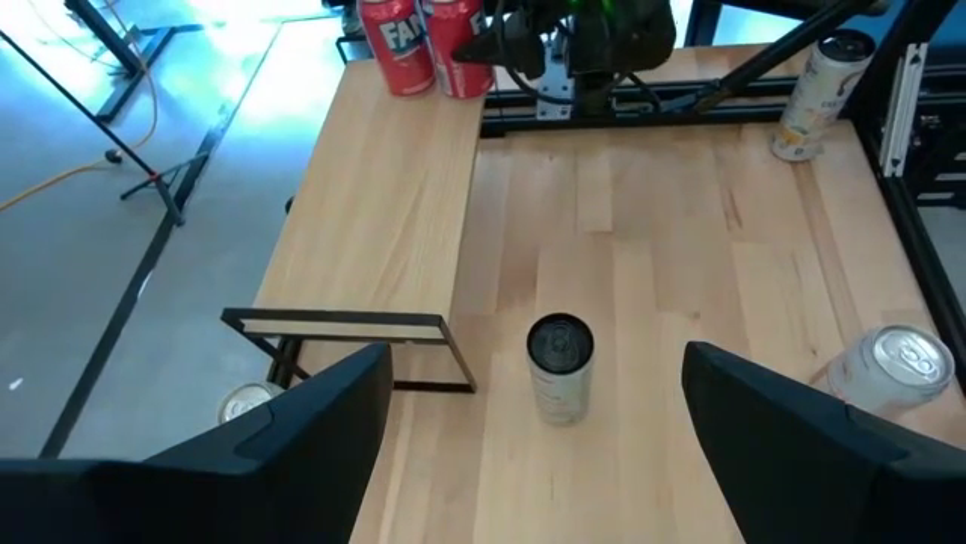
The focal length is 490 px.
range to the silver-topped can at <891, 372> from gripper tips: 41.2 cm
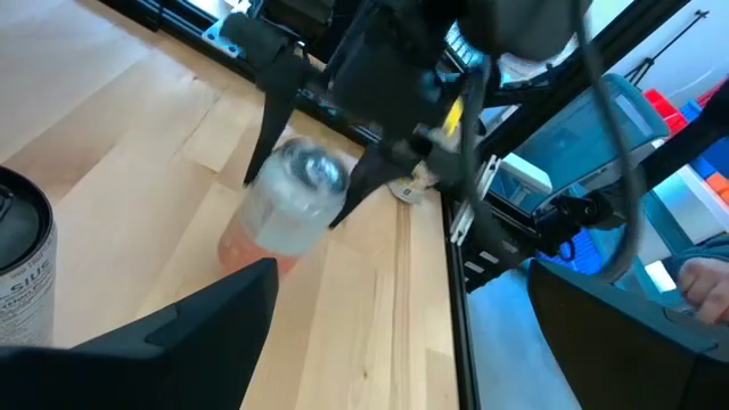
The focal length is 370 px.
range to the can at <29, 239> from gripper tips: 13.9 cm
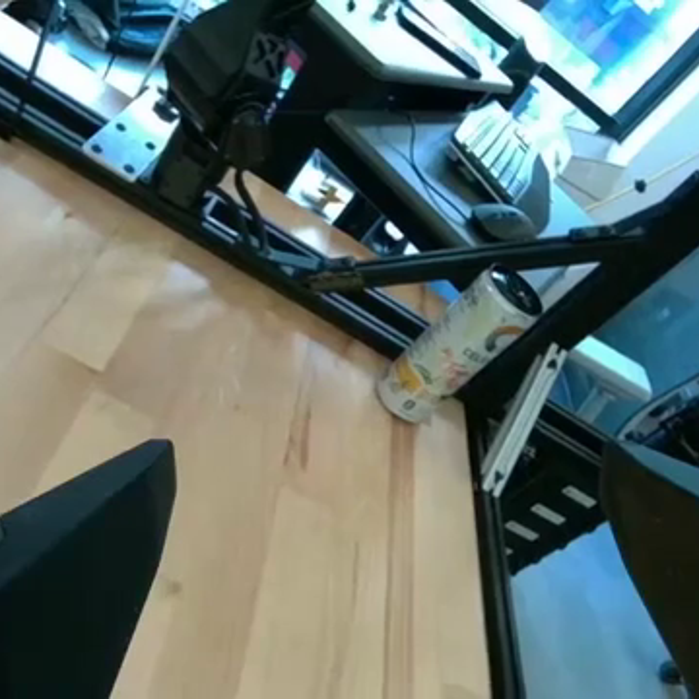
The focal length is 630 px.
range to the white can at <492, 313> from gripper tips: 40.1 cm
